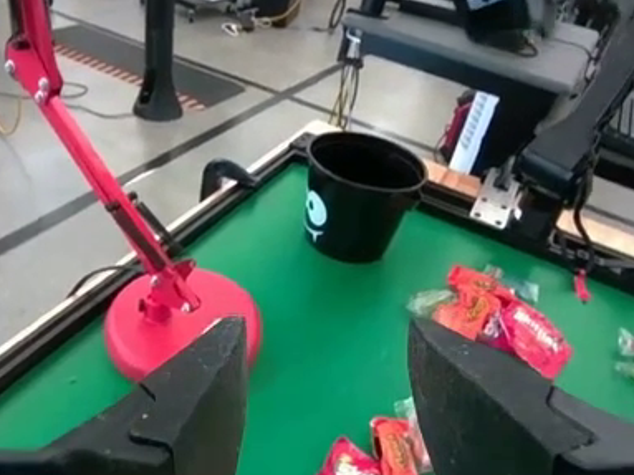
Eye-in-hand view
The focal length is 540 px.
(1) Please tell me the depth of the black bucket located at <360, 194> as seen from the camera.
[A] 0.60 m
[B] 0.40 m
[C] 0.27 m
[D] 0.88 m
Solution: [A] 0.60 m
(2) Please tell me the depth of the spot at <38, 179> as seen from the camera.
[A] 14.96 m
[B] 7.82 m
[C] 4.09 m
[D] 2.14 m
Solution: [D] 2.14 m
(3) Please tell me the depth of the spot at <159, 153> as seen from the camera.
[A] 2.48 m
[B] 1.51 m
[C] 0.92 m
Solution: [A] 2.48 m
